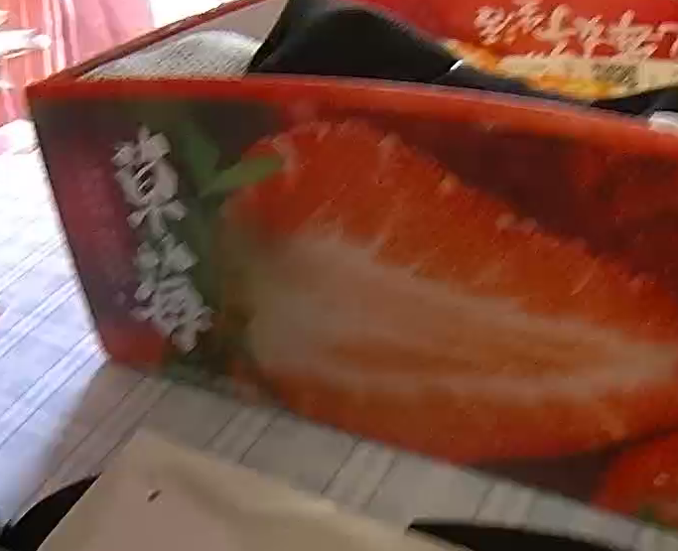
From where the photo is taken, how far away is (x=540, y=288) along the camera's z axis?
193 millimetres

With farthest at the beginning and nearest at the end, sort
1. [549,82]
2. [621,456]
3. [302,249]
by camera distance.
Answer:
[549,82] → [302,249] → [621,456]

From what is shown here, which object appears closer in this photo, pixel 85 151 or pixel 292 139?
pixel 292 139

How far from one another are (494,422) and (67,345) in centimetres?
21.6

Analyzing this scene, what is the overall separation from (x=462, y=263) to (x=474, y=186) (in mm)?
24

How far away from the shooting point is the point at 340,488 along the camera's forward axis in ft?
0.815

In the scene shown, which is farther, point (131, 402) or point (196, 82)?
point (131, 402)

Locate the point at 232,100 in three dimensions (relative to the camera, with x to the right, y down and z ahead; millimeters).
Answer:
(-32, -52, 214)

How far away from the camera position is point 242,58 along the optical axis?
0.958 ft

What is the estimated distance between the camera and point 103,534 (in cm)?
22.0

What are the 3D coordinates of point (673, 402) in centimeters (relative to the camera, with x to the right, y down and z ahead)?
(9.2, 3.2, 18.7)

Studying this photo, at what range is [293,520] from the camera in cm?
21.2

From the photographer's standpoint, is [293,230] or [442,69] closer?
[293,230]

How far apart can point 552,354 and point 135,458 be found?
14.3cm

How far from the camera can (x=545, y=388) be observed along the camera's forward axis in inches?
8.22

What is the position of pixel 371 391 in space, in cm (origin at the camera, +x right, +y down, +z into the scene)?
(1.1, 3.9, 24.8)

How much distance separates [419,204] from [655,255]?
0.063 m

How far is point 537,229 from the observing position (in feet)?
0.605

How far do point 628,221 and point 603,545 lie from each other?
0.099m

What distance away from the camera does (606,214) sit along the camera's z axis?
0.172 meters

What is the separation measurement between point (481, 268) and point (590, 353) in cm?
3.8

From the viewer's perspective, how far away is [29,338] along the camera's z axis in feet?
1.169

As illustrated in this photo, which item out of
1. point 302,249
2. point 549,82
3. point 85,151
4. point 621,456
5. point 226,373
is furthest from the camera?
point 549,82
